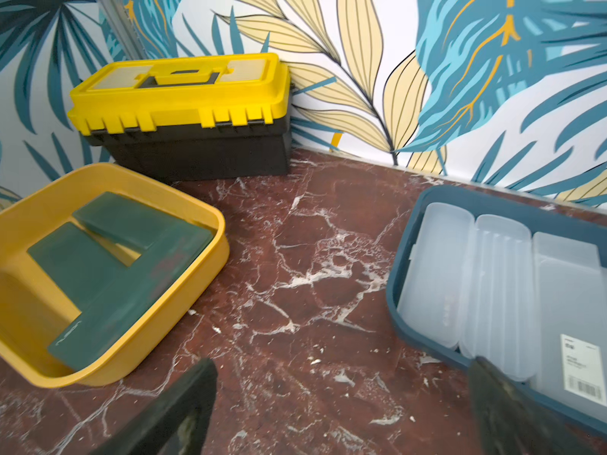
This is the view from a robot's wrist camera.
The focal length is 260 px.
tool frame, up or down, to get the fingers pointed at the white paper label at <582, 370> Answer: Down.
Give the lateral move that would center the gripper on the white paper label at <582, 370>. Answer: 24.3 cm to the right.
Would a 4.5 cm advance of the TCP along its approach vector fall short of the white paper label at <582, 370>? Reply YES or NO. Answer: YES.
